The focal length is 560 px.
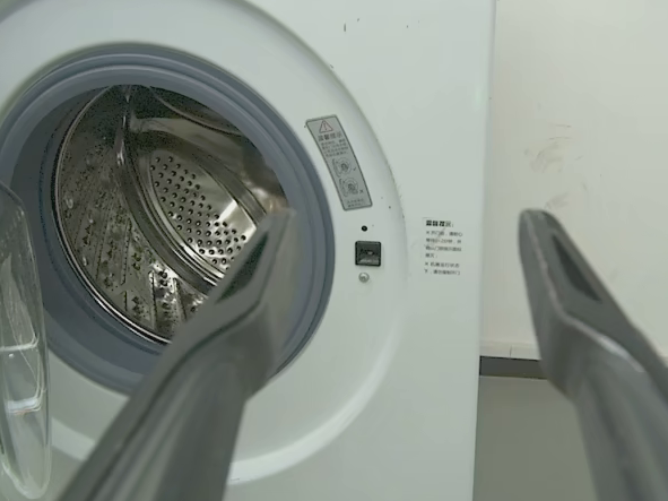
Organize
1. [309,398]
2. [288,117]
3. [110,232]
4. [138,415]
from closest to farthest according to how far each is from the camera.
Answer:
[138,415], [288,117], [309,398], [110,232]

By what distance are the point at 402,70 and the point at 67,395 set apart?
1.552 feet

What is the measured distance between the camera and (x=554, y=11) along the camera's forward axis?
34.85 inches

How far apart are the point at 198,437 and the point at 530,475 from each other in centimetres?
93.4

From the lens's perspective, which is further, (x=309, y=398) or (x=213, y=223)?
(x=213, y=223)

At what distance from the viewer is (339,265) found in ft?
1.626

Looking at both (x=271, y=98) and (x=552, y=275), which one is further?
(x=271, y=98)

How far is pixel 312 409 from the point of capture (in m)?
0.552

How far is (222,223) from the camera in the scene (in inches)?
36.69

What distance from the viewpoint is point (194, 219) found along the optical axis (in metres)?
0.942

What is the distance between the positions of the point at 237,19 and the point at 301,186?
142mm

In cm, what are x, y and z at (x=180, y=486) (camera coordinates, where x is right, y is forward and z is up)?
(-1.8, 7.0, -2.7)

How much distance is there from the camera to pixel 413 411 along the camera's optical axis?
50.7 centimetres

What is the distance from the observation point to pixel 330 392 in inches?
21.28

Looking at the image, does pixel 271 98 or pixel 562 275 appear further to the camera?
pixel 271 98

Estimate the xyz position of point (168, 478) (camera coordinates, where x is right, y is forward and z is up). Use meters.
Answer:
(-0.019, 0.069, -0.026)

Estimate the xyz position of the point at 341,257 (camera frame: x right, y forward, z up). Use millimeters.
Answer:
(7, 492, -5)

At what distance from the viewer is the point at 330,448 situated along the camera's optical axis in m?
0.541

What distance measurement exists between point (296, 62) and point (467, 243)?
0.651 feet

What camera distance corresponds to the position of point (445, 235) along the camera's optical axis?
44.2cm

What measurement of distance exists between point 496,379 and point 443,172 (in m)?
0.805

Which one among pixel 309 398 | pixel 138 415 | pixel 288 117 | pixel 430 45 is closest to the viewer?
pixel 138 415

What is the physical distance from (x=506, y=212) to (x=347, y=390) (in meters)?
0.593
